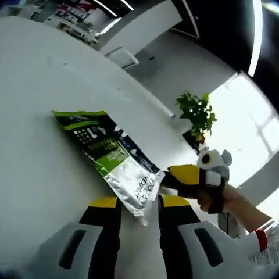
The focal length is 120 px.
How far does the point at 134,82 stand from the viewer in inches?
32.11

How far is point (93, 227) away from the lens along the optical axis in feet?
0.181

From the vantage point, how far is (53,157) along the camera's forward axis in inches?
3.54

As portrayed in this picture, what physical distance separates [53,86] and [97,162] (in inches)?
5.42

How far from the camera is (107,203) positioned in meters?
0.087

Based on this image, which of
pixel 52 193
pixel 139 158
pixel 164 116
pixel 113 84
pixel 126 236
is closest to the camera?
pixel 52 193

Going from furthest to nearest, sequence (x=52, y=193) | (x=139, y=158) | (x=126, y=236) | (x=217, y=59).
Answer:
(x=217, y=59)
(x=139, y=158)
(x=126, y=236)
(x=52, y=193)

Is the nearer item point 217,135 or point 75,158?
point 75,158

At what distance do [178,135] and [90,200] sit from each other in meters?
0.739

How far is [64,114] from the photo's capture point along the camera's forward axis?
0.400 feet

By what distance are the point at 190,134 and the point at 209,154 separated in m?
0.805

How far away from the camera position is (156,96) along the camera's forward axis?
2.403 metres

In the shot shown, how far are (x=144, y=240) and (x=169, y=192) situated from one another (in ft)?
0.415

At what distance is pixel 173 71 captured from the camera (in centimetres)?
223.4

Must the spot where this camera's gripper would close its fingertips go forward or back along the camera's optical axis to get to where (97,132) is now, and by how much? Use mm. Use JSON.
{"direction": "forward", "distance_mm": 22}

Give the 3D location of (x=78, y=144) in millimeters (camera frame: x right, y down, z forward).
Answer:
(-61, 5, 113)

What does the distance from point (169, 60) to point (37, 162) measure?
9.495 ft

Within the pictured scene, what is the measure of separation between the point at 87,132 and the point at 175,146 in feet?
1.426

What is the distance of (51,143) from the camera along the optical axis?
9.6 cm

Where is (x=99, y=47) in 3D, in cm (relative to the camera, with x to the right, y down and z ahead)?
(-72.5, -172.3, 172.5)

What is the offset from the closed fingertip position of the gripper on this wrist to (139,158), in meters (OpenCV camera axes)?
(0.008, -0.026, 0.051)

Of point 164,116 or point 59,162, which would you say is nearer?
point 59,162

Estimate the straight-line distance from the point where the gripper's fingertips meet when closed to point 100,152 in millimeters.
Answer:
52

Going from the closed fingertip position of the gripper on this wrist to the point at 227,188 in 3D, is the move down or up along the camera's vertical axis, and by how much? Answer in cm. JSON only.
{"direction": "down", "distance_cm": 4.2}

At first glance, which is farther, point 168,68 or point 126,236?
point 168,68

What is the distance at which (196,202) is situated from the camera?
30.1 centimetres

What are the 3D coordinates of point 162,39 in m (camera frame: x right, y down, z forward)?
(0.615, -2.480, 2.279)
